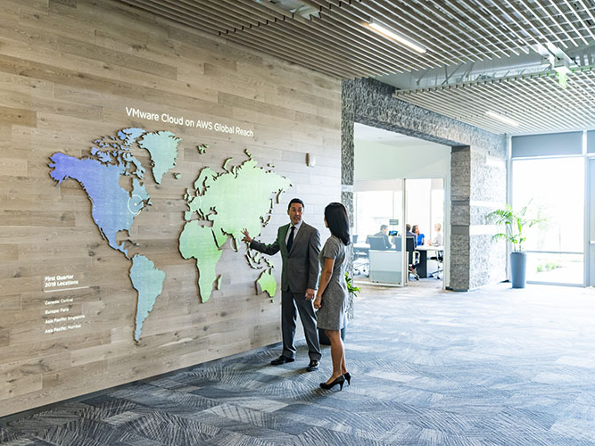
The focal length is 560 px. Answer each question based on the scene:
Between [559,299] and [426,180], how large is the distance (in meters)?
7.13

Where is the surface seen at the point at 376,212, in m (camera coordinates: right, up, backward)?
(1.89, 0.25, -13.50)

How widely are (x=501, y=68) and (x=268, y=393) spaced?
19.2 ft

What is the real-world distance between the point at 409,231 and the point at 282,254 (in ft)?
30.1

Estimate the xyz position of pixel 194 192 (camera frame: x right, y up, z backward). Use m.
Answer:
(-1.02, 0.30, -5.52)

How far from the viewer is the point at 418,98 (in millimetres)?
9040

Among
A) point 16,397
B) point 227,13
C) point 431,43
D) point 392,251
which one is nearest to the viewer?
point 16,397

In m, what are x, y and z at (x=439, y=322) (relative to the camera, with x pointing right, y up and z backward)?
(2.11, -1.48, -8.45)

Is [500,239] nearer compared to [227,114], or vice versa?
[227,114]

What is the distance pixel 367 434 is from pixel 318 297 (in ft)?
4.23

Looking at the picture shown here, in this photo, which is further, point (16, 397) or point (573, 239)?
point (573, 239)

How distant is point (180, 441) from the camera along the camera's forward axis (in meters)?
3.84

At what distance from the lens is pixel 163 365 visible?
17.2 feet

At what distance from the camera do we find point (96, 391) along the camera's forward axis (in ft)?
15.4

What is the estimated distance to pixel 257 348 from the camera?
6.34m

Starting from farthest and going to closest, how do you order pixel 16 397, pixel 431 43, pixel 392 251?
pixel 392 251
pixel 431 43
pixel 16 397

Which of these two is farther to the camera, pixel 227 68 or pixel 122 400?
pixel 227 68

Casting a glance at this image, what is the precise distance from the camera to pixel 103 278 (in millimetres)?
4731

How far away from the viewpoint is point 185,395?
480cm

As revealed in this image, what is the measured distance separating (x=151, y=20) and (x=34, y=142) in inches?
63.8

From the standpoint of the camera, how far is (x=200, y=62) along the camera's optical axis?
5.55 metres

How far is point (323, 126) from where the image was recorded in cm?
726

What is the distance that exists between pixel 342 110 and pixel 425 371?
3.82m
